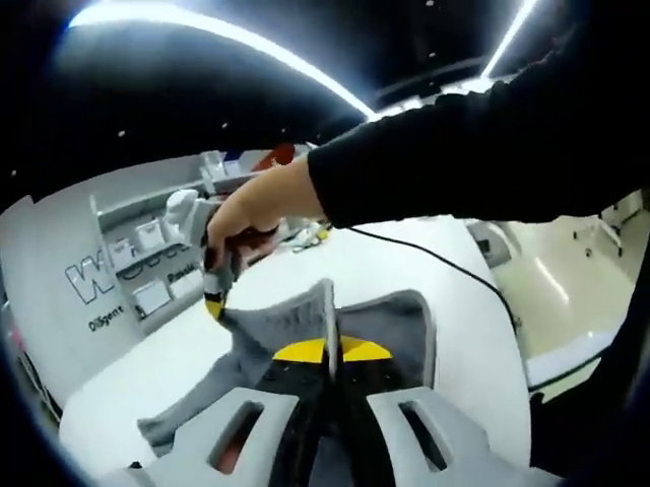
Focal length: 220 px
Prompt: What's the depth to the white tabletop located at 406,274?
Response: 0.39 m

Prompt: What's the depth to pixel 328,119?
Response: 4.66 m

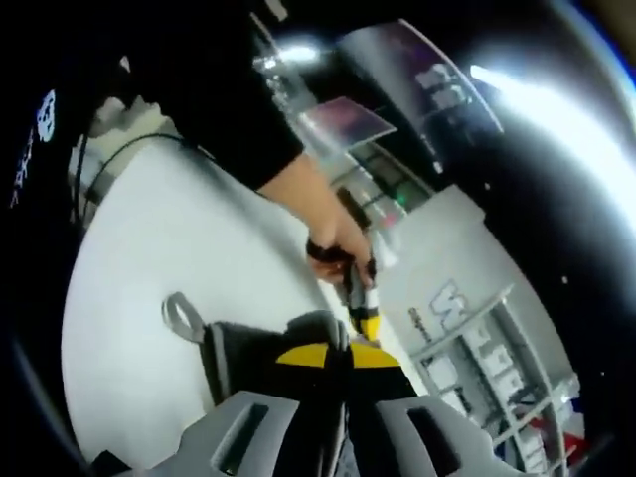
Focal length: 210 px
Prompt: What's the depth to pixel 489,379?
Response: 1.43 m

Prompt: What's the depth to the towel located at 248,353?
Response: 0.13 m

